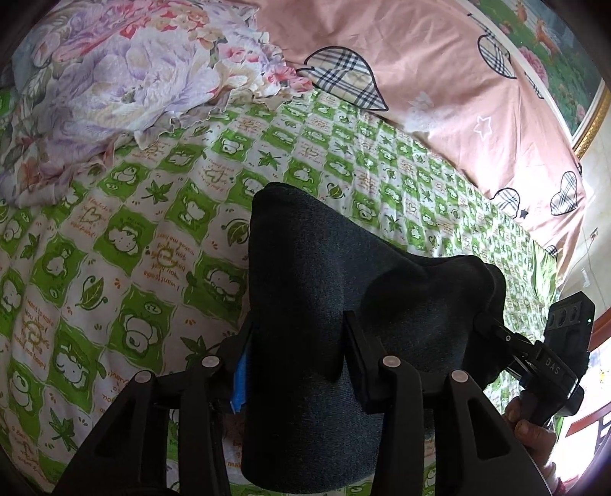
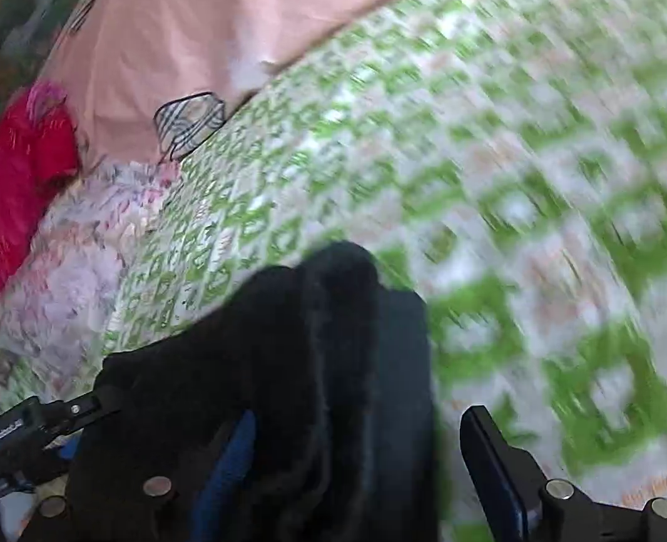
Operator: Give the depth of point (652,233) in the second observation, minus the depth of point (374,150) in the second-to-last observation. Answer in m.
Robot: -0.240 meters
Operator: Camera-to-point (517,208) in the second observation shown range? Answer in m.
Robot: 0.152 meters
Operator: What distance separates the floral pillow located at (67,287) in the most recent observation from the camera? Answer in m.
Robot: 0.501 meters
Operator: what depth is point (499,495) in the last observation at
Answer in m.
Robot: 0.071 meters
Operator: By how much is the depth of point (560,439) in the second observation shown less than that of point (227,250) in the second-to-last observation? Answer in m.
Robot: 0.077 meters
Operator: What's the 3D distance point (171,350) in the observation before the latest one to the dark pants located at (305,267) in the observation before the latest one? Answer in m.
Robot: 0.093 meters
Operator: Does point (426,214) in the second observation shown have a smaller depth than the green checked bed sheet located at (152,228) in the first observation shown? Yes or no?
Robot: no
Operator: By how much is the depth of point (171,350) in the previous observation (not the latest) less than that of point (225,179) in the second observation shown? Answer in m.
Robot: 0.321 meters
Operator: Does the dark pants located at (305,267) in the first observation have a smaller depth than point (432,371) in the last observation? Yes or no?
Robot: yes
